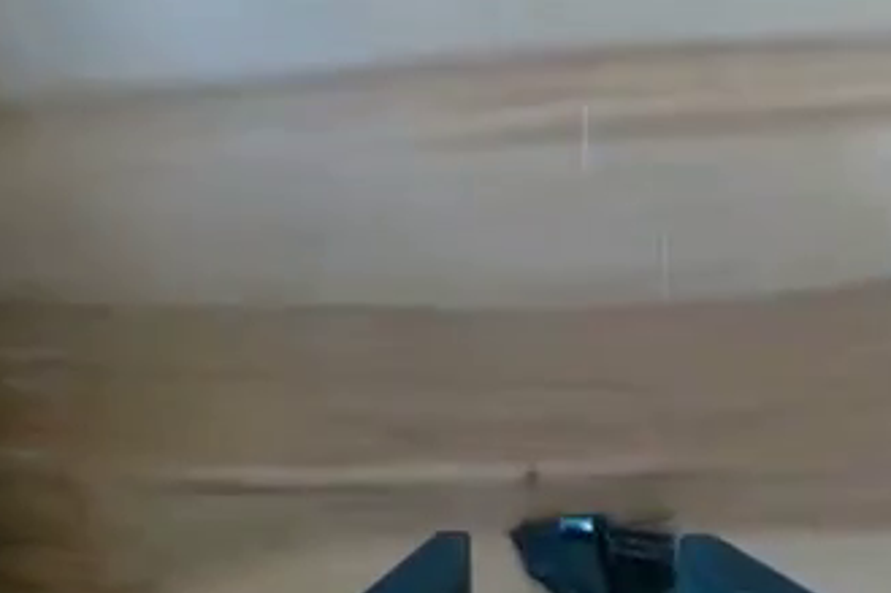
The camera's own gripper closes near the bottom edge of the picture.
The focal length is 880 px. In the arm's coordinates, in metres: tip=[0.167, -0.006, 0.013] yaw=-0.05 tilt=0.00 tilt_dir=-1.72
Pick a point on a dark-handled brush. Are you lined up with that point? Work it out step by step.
Dark-handled brush: at (599, 564)
Where the gripper would land: (575, 497)
Error right in the image ≈ 0.003 m
Error up in the image ≈ -0.009 m
Image right, in the arm's axes = (cos(yaw), sin(yaw)) = (cos(-0.05), sin(-0.05)) = (0.999, -0.050)
Image up, in the arm's axes = (-sin(yaw), cos(yaw)) = (0.050, 0.999)
Move = error right × image right + error up × image up = 0.003 × (0.999, -0.050) + (-0.009) × (0.050, 0.999) = (0.003, -0.009) m
Target = tip + move = (0.167, -0.006) + (0.003, -0.009) = (0.170, -0.015) m
Length of the move = √(0.003² + (-0.009)²) = 0.009 m
Lined up (within 0.02 m)? 0.009 < 0.02, so yes
